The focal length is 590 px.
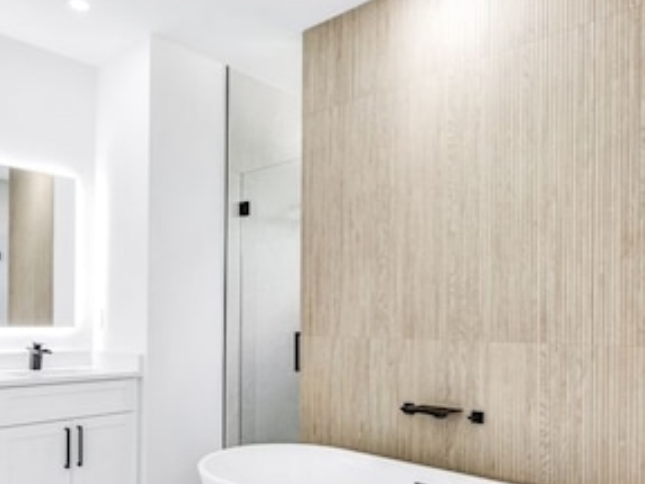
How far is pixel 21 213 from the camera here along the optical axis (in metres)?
3.30

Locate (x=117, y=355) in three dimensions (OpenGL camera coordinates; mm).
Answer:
(-1188, -659, -3230)

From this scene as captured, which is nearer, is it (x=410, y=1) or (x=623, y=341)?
(x=623, y=341)

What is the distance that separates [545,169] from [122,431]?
2.38 meters

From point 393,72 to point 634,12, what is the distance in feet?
3.22

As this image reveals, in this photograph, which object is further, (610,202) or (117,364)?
(117,364)

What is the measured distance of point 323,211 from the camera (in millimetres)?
3072

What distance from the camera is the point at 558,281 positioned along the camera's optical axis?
227cm

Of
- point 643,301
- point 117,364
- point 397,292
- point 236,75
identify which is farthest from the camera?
point 236,75

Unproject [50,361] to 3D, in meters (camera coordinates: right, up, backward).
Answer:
(-1.61, -0.71, -3.26)

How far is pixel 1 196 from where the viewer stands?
3.23m

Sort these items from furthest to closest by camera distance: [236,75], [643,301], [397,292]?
[236,75], [397,292], [643,301]

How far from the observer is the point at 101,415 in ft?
9.55

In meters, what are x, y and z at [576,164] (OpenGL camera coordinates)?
(0.91, 0.26, -2.29)

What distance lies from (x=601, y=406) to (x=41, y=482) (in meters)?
2.46

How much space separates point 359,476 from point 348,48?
206cm

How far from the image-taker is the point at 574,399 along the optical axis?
2173mm

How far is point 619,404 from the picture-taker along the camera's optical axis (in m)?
2.08

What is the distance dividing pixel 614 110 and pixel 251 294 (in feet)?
7.30

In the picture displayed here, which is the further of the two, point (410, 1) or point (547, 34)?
point (410, 1)

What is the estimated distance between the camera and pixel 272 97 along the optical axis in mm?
4057

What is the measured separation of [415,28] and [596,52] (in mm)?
826

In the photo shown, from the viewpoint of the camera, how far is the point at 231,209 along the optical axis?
3672 mm
